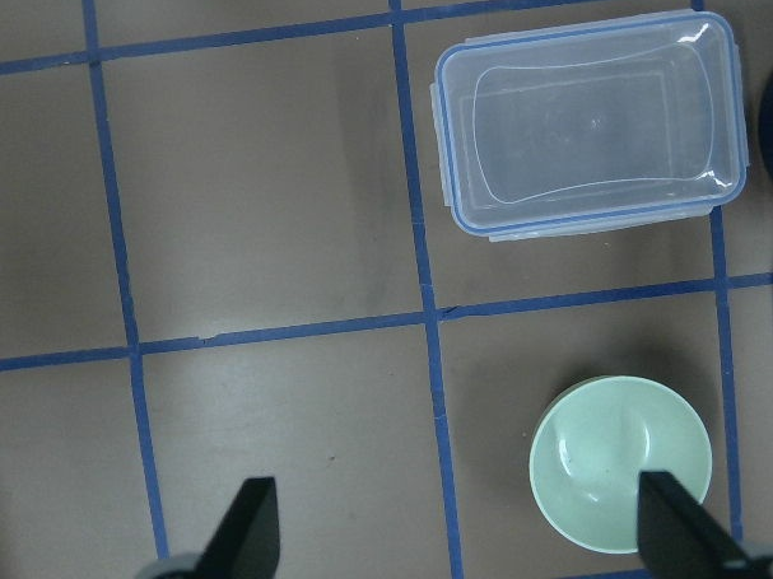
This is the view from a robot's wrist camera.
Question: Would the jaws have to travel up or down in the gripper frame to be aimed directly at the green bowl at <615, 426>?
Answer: Down.

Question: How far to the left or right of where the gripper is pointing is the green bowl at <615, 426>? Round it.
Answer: Right by 15 cm.

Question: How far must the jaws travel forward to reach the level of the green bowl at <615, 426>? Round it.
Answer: Approximately 31 cm.

